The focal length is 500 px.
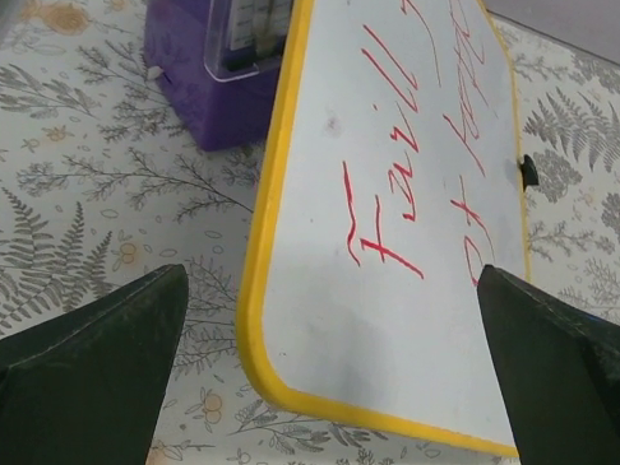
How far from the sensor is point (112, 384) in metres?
0.105

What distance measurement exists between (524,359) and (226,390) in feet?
0.753

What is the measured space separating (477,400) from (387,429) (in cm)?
8.9

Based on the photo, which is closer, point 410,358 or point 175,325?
point 175,325

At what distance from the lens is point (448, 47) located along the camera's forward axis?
1.050 ft

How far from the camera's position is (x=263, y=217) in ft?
0.500

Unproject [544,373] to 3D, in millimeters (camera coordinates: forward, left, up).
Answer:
(102, -49, -29)

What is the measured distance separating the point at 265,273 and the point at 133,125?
252 millimetres

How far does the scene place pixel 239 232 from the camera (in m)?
0.349

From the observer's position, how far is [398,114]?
23.9 cm

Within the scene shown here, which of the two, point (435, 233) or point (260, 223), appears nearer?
point (260, 223)

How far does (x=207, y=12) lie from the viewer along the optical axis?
284 millimetres

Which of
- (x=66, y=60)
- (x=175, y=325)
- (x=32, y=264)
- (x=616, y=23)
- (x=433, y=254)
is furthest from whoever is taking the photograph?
(x=616, y=23)

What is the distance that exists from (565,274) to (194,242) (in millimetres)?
308

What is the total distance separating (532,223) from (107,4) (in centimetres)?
39.3

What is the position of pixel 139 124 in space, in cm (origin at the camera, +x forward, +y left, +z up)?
(35.8, 12.0, 7.7)

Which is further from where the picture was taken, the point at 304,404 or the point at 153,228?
the point at 153,228

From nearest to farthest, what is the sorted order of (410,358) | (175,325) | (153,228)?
1. (175,325)
2. (410,358)
3. (153,228)

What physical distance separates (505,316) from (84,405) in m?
0.096

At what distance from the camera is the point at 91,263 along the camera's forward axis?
1.030 feet

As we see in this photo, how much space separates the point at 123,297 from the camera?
0.382ft

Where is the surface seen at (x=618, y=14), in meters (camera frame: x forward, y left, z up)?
(0.536, -0.349, 0.247)

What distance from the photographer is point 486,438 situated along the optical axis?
25.3 centimetres
